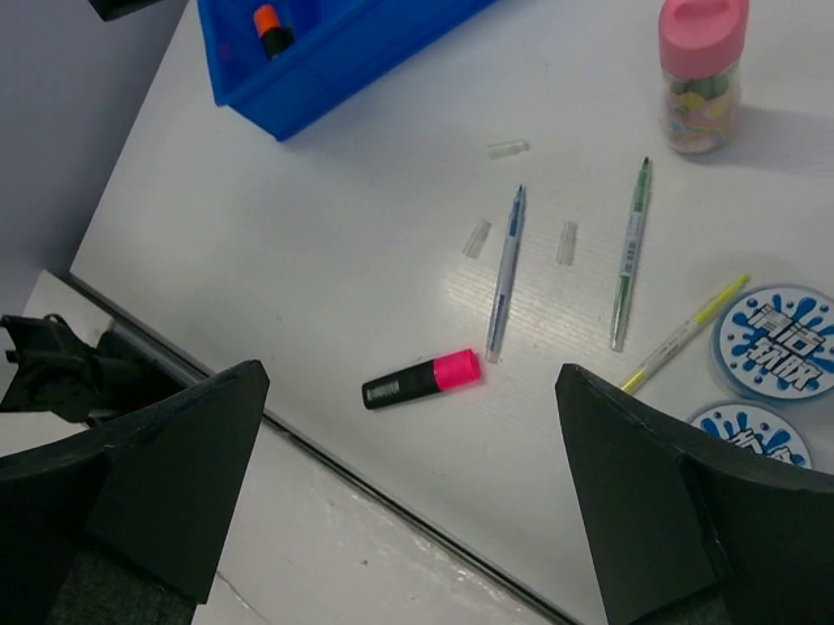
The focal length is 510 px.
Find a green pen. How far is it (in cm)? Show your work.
Position in the image: (641, 194)
Endpoints: (614, 350), (647, 158)
Size in the image = √((647 − 614)² + (350 − 158)²) = 195 px
Actual size ≈ 14.5 cm
Depth = focal length × actual size ÷ size in the image = 510 × 14.5 ÷ 195 = 37.9 cm
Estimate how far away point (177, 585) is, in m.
0.100
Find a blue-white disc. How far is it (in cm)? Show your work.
Position in the image: (774, 332)
Endpoints: (773, 287), (773, 399)
Size in the image = 399 − 287 = 112 px
Actual size ≈ 5.8 cm
Depth = focal length × actual size ÷ size in the image = 510 × 5.8 ÷ 112 = 26.4 cm
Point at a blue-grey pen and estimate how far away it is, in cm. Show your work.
Position in the image: (519, 205)
Endpoints: (491, 362), (522, 185)
Size in the image = √((522 − 491)² + (362 − 185)²) = 180 px
Actual size ≈ 14.7 cm
Depth = focal length × actual size ÷ size in the image = 510 × 14.7 ÷ 180 = 41.6 cm
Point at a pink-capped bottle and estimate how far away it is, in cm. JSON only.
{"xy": [701, 31], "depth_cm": 25.8}
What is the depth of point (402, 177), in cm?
47.5
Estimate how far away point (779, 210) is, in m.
0.333
